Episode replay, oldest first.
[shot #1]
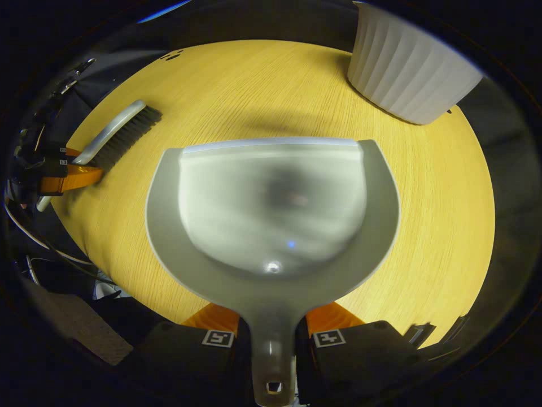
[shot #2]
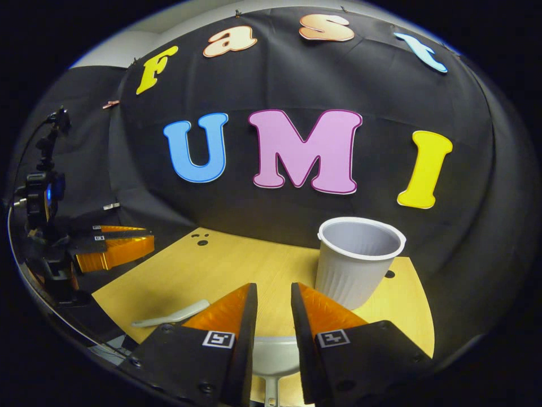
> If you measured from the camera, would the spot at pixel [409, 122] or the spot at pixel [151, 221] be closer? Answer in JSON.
{"result": "spot at pixel [409, 122]"}
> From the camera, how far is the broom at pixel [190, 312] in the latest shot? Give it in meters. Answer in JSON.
{"result_m": 0.343}
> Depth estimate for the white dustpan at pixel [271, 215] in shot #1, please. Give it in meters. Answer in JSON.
{"result_m": 0.157}
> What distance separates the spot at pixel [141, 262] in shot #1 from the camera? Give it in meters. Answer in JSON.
{"result_m": 0.158}
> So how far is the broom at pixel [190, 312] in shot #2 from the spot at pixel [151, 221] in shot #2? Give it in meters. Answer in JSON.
{"result_m": 0.701}
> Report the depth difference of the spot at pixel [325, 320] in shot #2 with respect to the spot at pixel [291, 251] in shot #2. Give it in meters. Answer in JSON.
{"result_m": -0.645}
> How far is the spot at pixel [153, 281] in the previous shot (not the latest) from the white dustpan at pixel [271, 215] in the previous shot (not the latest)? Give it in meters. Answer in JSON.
{"result_m": 0.158}
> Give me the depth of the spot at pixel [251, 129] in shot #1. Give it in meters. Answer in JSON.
{"result_m": 0.200}
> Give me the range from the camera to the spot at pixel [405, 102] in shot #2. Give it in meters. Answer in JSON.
{"result_m": 0.348}
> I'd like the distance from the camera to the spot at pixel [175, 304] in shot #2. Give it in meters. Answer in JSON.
{"result_m": 0.404}
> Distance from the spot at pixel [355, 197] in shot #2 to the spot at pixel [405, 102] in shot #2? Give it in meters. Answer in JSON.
{"result_m": 0.412}
